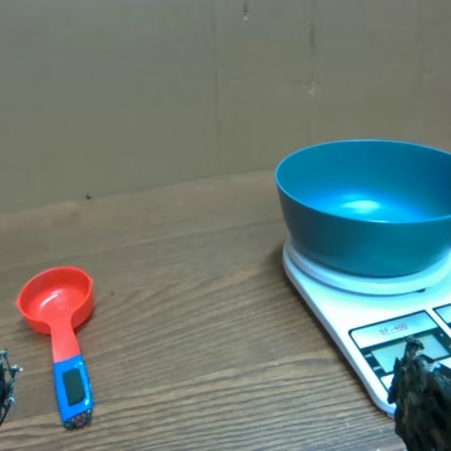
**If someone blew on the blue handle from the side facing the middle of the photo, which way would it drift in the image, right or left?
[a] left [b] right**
a

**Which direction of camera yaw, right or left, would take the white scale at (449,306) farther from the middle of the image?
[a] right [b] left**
b

